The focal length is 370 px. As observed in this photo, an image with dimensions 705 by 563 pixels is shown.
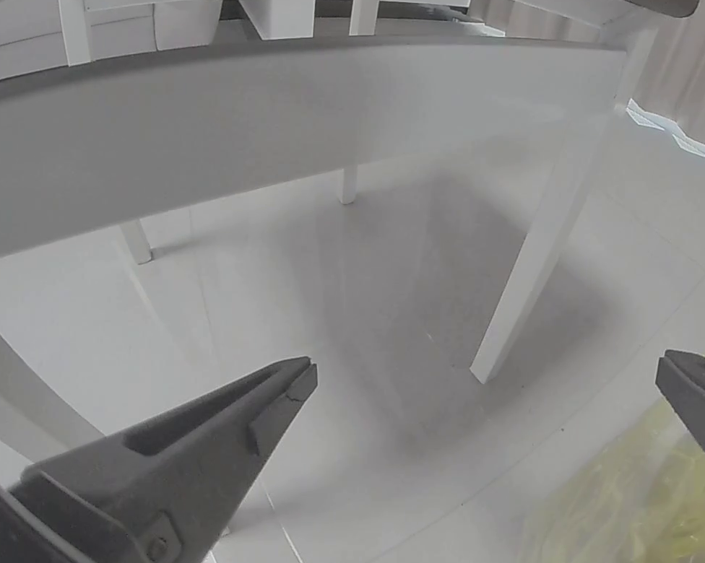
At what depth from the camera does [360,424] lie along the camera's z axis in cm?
42.1

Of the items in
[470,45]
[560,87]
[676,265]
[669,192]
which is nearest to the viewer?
[470,45]

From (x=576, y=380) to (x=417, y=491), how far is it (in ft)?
0.792

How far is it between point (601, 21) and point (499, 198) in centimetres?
54.6

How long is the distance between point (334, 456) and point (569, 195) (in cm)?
34.2

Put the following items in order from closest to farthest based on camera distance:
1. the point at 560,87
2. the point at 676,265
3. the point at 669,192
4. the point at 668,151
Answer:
the point at 560,87 → the point at 676,265 → the point at 669,192 → the point at 668,151

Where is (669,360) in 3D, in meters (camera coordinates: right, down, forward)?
(0.076, 0.025, 0.073)

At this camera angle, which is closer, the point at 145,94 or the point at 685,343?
the point at 145,94

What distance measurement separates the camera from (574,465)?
36.7 cm

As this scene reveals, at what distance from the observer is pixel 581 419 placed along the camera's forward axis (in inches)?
15.78

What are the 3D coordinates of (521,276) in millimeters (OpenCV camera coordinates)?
(143, 0, 305)

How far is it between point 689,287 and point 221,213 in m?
0.836

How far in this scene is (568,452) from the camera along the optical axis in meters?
0.379

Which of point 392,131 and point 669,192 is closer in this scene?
point 392,131

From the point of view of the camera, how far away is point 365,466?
0.392 metres

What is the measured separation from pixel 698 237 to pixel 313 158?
0.899 metres

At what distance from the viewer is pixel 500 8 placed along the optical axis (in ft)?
4.758

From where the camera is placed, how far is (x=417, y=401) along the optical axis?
0.434 metres

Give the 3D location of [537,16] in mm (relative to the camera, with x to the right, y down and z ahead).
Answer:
(782, -1191, 1261)

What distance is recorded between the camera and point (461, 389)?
44.0 cm

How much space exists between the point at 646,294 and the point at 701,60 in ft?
3.423

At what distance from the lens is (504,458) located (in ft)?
1.263

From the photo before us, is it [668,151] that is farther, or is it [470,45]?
[668,151]
